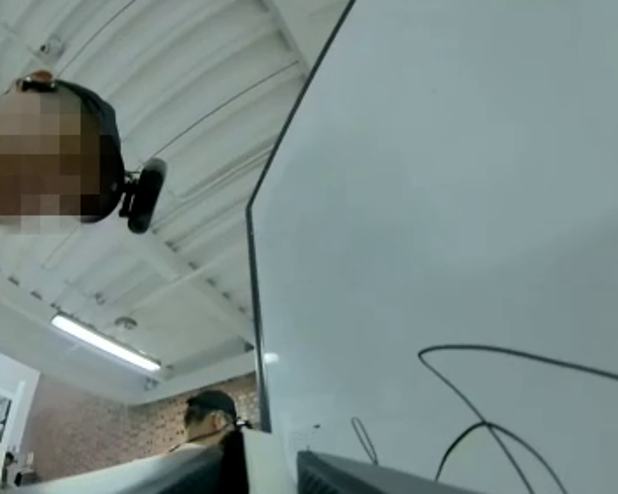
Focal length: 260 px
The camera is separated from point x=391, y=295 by 6.1 inches.
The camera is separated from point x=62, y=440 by 91.8 inches.
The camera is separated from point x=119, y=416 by 98.9 inches.
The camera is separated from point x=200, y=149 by 62.3 inches.
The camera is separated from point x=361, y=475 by 2.6 inches.
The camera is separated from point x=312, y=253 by 10.1 inches.
